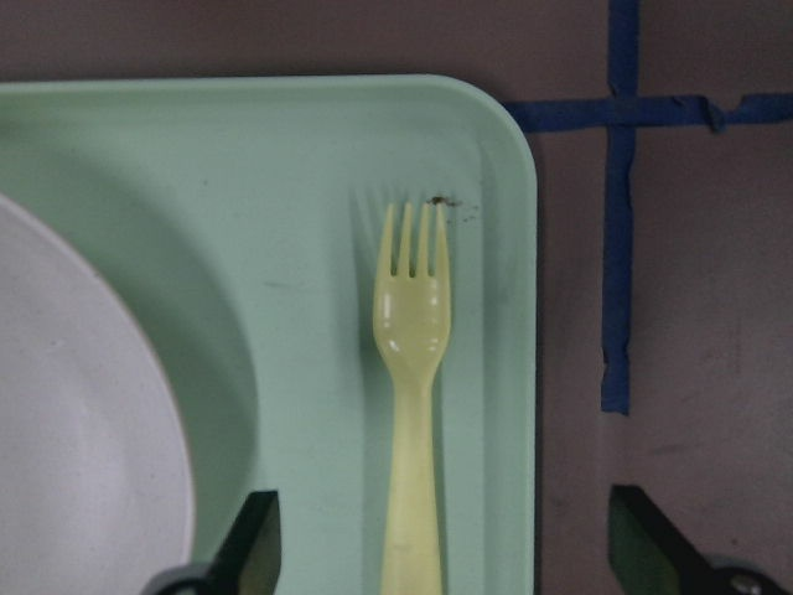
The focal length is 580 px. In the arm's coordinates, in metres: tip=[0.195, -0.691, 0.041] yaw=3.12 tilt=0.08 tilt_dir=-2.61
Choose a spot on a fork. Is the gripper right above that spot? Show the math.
Fork: pixel (411, 316)
Where the gripper would land: (428, 464)
Gap right in the image ≈ -0.005 m
Gap up in the image ≈ 0.051 m
Image right, in the arm's axes = (cos(yaw), sin(yaw)) = (cos(3.12), sin(3.12)) = (-1.000, 0.022)
Image up, in the arm's axes = (-sin(yaw), cos(yaw)) = (-0.022, -1.000)
Move = gap right · image right + gap up · image up = -0.005 · (-1.000, 0.022) + 0.051 · (-0.022, -1.000) = (0.004, -0.051) m
New position = tip + move = (0.195, -0.691) + (0.004, -0.051) = (0.199, -0.742) m
Length of the move = √(0.004² + (-0.051)²) = 0.051 m
Lined up (within 0.02 m)? 0.051 ≥ 0.02, so no
